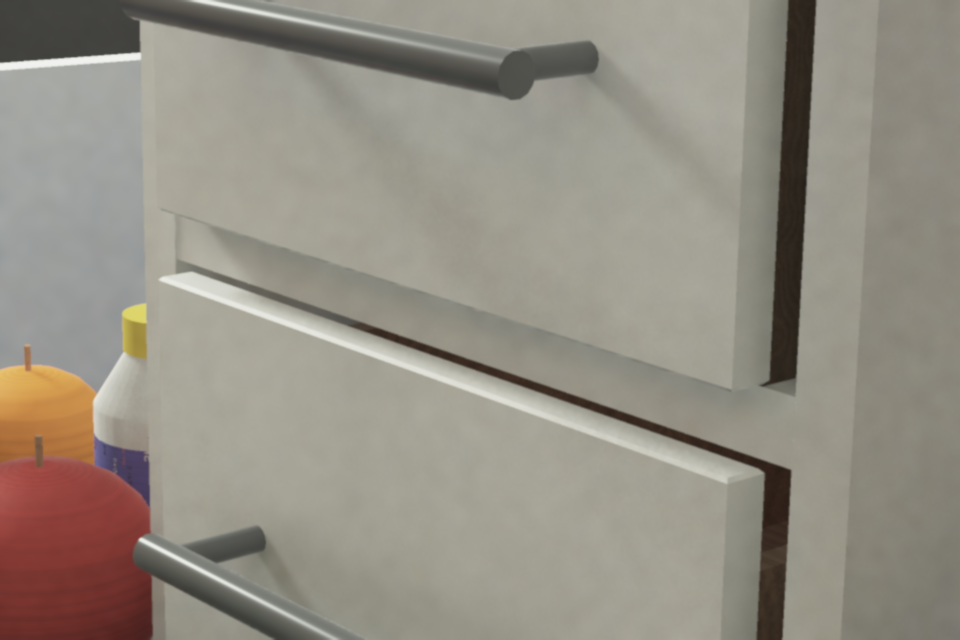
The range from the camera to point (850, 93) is 19.5 inches.
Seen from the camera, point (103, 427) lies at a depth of 32.7 inches.
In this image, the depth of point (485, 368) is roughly 30.5 inches.
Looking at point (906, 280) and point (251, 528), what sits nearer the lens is point (906, 280).
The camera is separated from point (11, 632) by 29.0 inches.
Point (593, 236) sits 21.5 inches from the camera.
